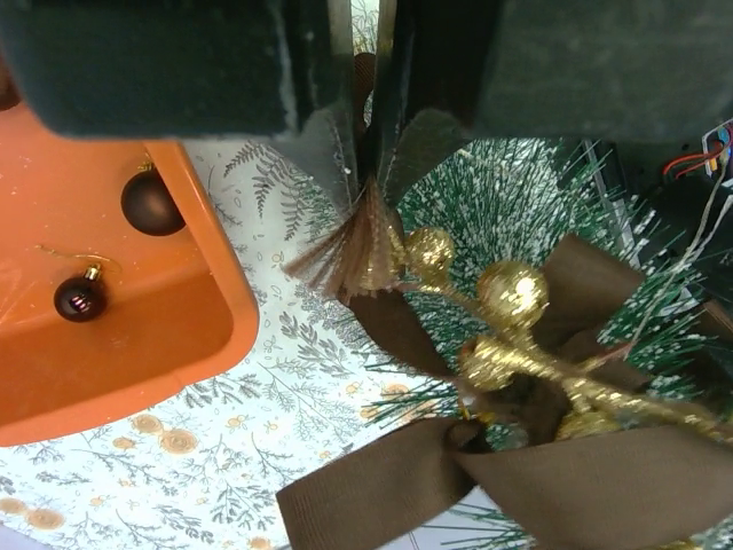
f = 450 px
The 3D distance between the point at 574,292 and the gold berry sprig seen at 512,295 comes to 0.02 m.
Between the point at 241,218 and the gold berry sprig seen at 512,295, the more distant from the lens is the point at 241,218.
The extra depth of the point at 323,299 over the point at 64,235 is 0.07 m.
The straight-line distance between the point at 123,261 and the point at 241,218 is 0.10 m.
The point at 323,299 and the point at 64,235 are 0.22 m apart.
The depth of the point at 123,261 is 0.36 m.
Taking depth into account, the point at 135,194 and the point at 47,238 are 0.10 m apart.
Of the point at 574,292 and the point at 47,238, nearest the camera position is the point at 574,292.
